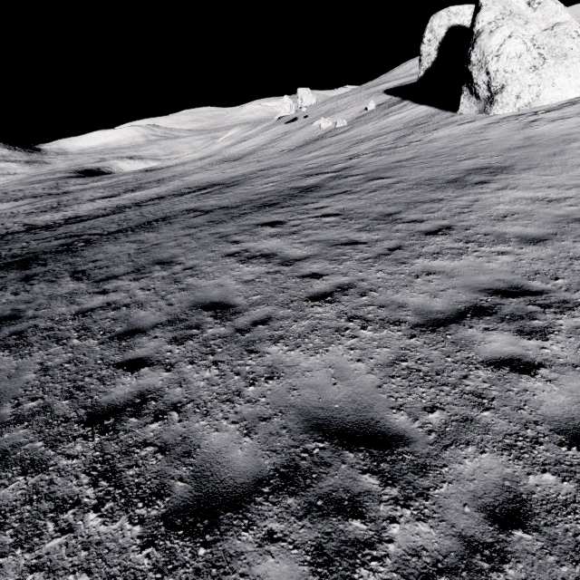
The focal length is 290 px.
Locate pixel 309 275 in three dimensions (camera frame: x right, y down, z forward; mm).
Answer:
(467, -337, 6953)

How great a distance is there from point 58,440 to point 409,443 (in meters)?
4.40

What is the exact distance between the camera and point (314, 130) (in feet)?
143

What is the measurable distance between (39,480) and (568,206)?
40.2ft

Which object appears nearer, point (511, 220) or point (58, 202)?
point (511, 220)

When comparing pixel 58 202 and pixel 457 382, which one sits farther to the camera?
pixel 58 202

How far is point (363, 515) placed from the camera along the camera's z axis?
2662mm

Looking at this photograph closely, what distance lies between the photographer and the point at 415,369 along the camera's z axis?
4.07 meters

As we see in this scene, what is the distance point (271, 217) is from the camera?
12.1 metres

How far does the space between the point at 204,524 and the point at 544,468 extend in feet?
10.9

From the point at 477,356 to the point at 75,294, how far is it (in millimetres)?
9697

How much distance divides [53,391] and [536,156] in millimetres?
17057

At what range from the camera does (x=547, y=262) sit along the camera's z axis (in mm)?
5930

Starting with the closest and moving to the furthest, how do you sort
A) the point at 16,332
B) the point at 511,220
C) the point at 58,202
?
the point at 16,332, the point at 511,220, the point at 58,202

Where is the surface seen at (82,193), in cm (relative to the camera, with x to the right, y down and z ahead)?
(-4124, -1914, 5750)

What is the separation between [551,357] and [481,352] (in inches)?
32.5

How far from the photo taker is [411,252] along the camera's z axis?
281 inches

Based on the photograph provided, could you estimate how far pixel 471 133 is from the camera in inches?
671

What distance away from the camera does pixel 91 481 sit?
327cm

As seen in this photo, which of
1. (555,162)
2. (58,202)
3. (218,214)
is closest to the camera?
(555,162)

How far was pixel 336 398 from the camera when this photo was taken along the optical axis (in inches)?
151

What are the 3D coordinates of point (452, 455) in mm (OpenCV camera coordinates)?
(1692, 1720, 3016)

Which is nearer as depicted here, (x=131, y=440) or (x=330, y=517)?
(x=330, y=517)
